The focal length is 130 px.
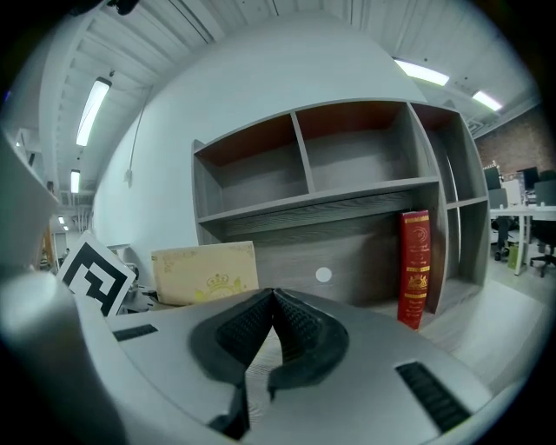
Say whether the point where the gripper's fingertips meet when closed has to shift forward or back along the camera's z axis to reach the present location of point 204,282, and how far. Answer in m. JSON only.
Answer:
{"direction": "forward", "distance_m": 0.049}

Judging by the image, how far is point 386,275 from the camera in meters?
0.320

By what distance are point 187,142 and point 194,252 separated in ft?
2.178

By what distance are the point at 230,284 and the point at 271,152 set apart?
1.293 feet

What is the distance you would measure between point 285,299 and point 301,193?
0.332 m

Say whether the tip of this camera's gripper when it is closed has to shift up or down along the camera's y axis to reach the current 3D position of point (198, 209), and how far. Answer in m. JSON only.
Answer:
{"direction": "up", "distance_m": 0.088}

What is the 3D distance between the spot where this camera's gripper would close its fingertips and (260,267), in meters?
0.343

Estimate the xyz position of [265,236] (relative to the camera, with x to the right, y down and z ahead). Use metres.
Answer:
(-0.040, 0.047, 0.419)

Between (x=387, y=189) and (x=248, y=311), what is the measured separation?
332 millimetres

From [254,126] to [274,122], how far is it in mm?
50

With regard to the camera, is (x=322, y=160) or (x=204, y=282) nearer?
(x=204, y=282)

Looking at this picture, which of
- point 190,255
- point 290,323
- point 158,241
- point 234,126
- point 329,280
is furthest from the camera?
point 158,241

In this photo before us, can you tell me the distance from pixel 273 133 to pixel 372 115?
10.85 inches

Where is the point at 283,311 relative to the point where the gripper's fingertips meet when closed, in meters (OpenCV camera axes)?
(0.011, 0.016, -0.016)

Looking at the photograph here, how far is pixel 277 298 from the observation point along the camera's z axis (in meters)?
0.097

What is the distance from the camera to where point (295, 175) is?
384 millimetres

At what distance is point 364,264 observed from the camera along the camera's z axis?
34.1 cm

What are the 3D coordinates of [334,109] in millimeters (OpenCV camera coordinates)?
(134, -266, 238)

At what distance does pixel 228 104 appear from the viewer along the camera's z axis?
1.498 ft

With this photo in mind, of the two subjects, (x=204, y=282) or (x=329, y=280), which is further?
(x=329, y=280)

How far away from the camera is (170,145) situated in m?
0.555

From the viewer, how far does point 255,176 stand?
0.418 metres

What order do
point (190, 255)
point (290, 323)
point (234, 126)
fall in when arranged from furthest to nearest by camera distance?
1. point (234, 126)
2. point (190, 255)
3. point (290, 323)

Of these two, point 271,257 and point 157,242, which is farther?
point 157,242

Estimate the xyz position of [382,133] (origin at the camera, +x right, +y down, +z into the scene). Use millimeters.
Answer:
(328, -279, 299)

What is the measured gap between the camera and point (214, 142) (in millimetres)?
308

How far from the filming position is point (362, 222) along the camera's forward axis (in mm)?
340
